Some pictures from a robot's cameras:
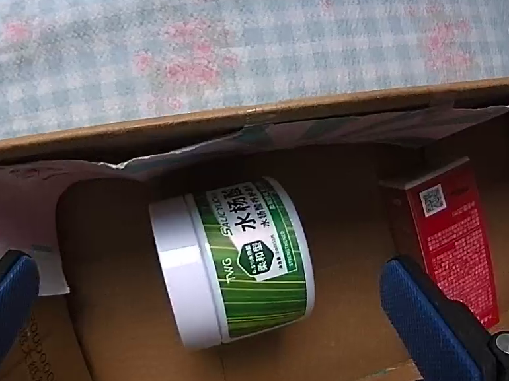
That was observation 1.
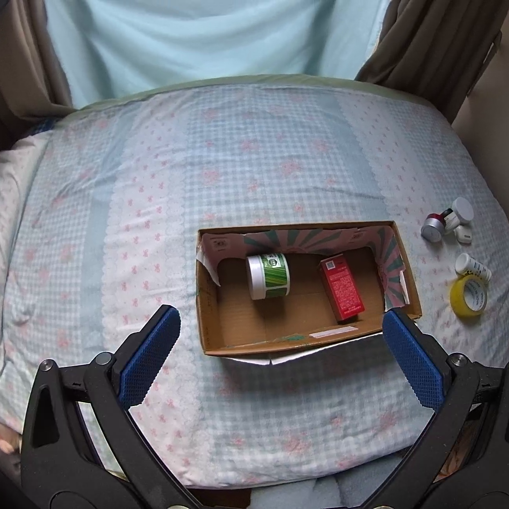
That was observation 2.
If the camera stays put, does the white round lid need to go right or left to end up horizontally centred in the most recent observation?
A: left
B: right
A: left
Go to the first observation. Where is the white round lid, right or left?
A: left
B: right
A: left
